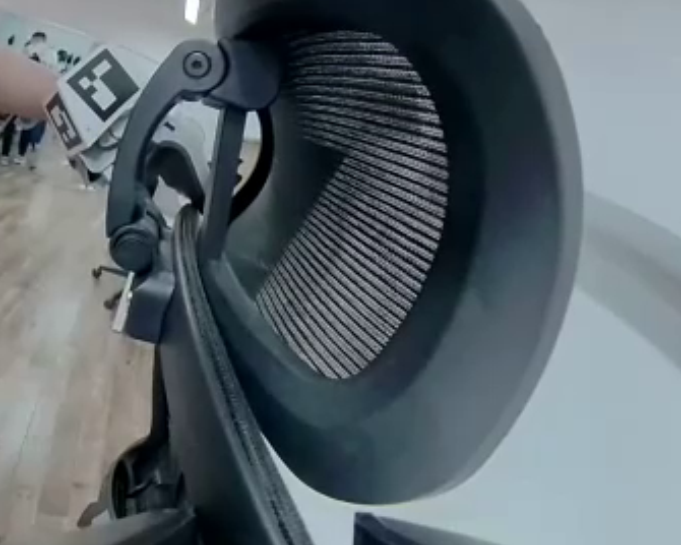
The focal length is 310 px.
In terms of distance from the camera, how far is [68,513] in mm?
510

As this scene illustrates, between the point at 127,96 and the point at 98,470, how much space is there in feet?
3.81

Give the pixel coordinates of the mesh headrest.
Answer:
(373, 196)

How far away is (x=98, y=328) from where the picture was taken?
1.33m

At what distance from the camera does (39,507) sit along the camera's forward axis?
0.46 m

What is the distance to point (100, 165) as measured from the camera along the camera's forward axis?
9.99 inches

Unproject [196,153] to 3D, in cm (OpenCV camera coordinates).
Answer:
(-15.5, -14.1, 32.9)

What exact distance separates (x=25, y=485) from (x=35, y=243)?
72.19 inches

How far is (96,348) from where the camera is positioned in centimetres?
120.8

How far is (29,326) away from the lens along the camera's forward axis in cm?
102.0

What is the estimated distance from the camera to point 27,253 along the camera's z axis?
4.725 ft

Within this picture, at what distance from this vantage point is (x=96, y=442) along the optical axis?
2.622ft

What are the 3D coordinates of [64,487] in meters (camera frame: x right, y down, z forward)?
(-0.892, 0.642, 0.574)

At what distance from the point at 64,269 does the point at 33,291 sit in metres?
0.37

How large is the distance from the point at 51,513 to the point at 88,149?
1057mm
